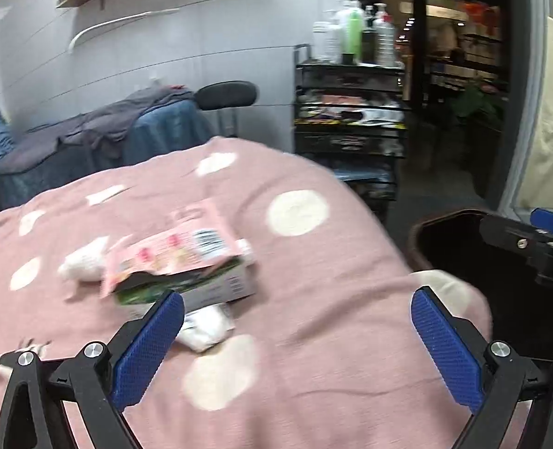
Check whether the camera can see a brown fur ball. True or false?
false
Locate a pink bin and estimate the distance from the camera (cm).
not in view
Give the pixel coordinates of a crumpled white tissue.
(82, 262)
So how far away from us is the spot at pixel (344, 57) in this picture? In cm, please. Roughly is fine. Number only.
76
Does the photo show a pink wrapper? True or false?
true
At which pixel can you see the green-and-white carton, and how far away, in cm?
(204, 288), 23 cm
